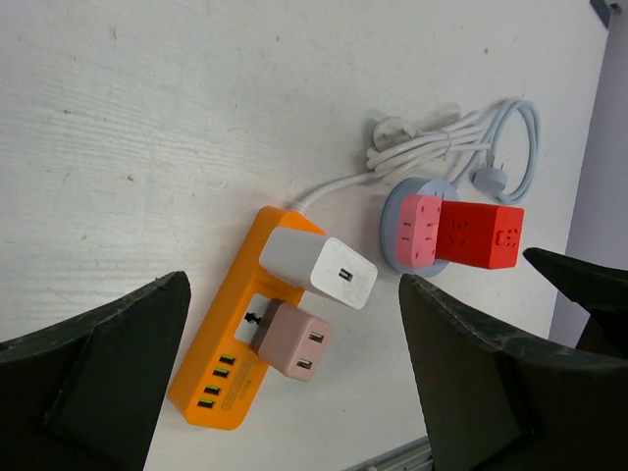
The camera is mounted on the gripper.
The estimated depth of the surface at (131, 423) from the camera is 10.4 cm.
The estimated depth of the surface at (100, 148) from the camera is 22.0 cm.
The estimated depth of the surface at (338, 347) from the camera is 36.9 cm.
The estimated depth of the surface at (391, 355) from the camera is 42.3 cm.
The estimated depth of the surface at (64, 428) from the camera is 7.6 cm.
